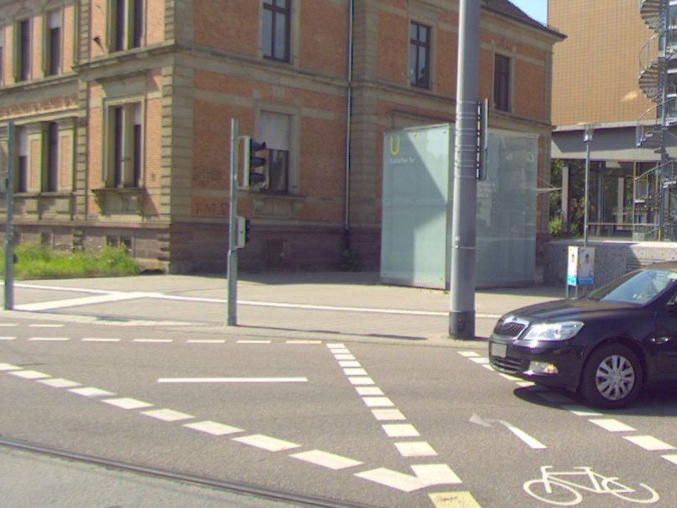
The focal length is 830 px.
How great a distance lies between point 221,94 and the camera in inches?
1072

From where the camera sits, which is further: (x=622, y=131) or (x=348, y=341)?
(x=622, y=131)

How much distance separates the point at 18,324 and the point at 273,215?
45.7 feet

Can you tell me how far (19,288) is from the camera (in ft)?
70.5

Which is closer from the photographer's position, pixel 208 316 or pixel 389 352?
pixel 389 352

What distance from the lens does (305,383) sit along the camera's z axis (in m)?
9.08

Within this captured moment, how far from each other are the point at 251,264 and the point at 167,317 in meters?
11.8

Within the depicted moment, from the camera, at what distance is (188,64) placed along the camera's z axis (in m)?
26.5

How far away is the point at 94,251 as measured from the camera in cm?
2728

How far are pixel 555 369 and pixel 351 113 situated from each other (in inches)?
927

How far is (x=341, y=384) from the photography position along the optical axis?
9.04 m

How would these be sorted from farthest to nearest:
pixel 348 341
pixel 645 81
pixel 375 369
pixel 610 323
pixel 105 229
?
pixel 645 81, pixel 105 229, pixel 348 341, pixel 375 369, pixel 610 323

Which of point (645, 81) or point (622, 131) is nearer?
point (645, 81)

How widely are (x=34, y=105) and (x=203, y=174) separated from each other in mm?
11420

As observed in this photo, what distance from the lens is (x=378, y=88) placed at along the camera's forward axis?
100 feet

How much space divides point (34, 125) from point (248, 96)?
1114 centimetres

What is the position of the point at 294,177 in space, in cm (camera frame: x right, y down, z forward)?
(-137, -249, 2927)

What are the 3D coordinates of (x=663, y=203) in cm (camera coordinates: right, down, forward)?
(1674, -254, 4096)

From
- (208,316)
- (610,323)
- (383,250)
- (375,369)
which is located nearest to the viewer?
(610,323)

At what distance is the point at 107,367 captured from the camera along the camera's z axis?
10.1 m

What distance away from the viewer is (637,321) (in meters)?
7.62

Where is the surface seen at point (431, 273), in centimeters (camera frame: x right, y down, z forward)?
(248, 51, 2193)

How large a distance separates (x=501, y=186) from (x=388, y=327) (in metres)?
9.08
